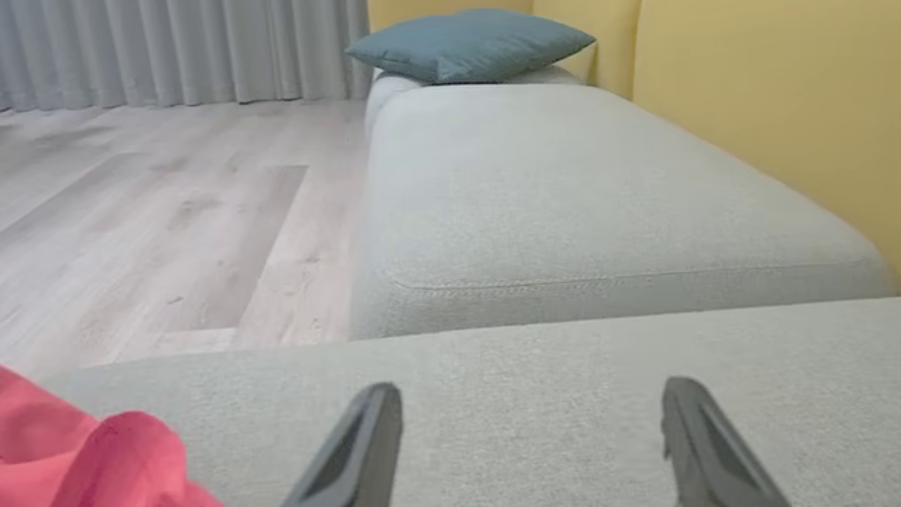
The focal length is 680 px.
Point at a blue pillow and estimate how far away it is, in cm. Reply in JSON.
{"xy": [475, 46], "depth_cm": 160.2}
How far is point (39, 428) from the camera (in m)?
0.284
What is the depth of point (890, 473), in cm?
30.6
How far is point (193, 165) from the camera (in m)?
2.289
